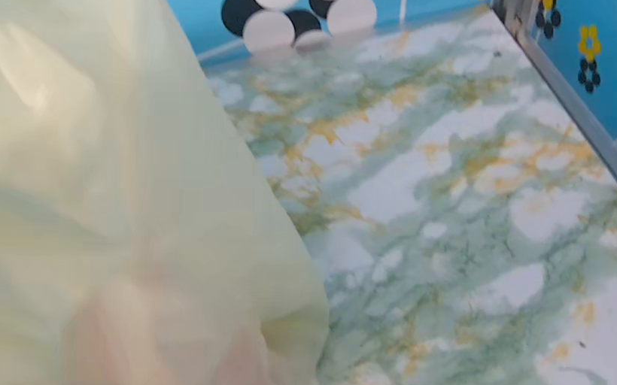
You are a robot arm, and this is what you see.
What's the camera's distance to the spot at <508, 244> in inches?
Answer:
14.0
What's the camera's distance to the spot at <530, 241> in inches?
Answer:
14.0
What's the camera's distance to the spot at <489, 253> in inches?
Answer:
13.9
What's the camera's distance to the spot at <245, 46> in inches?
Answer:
21.2
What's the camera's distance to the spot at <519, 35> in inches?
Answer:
21.1
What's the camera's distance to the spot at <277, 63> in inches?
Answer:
19.8
